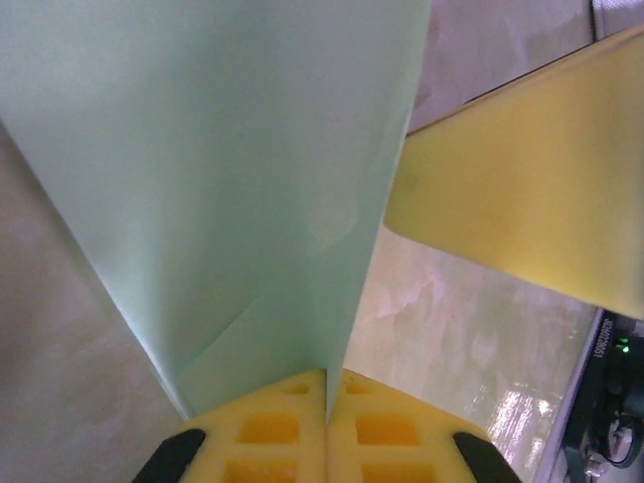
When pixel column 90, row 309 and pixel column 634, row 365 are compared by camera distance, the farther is pixel column 634, row 365.
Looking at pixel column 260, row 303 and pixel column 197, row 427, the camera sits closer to pixel column 197, row 427.
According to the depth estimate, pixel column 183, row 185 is 7.1 centimeters from the camera.
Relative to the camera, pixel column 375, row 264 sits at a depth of 11.3 centimeters.
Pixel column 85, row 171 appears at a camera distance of 6.0 centimeters.
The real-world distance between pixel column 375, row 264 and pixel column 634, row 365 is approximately 30.2 centimeters.
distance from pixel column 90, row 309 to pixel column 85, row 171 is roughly 2.2 centimeters
